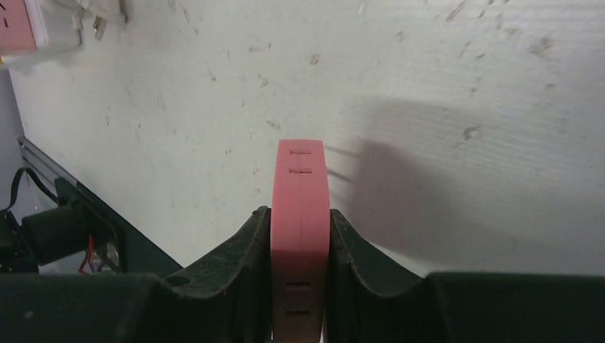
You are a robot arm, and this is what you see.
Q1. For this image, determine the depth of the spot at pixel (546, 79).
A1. 109 millimetres

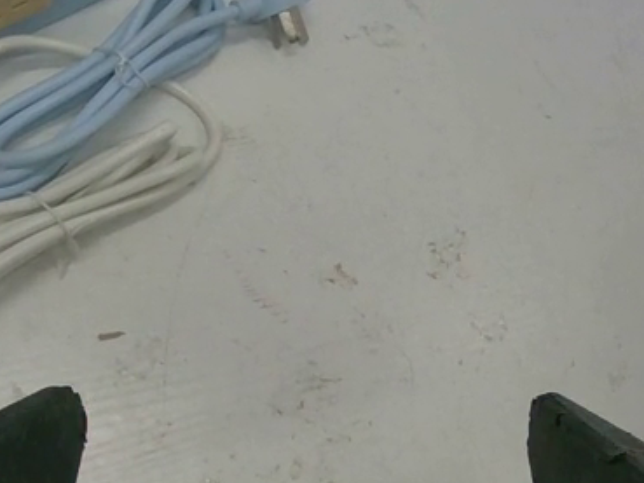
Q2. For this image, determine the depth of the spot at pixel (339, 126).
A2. 446 millimetres

